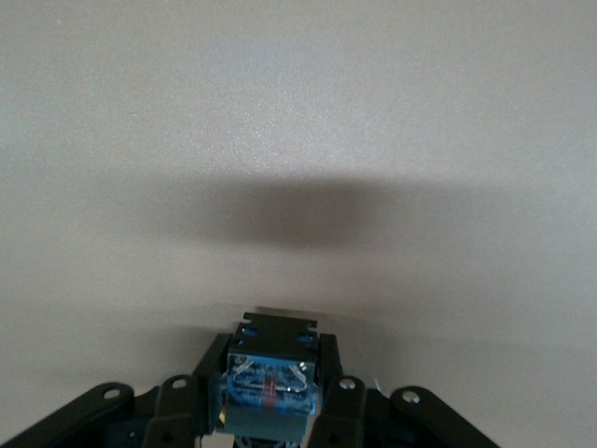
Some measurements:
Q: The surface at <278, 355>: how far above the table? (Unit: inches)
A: 1.2 inches
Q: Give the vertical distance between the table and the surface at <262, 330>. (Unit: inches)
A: 0.6 inches
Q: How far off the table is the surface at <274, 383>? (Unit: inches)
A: 1.3 inches
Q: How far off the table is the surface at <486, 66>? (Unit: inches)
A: 0.0 inches
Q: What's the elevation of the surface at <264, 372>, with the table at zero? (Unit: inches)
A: 1.3 inches
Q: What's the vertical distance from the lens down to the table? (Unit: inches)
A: 6.2 inches
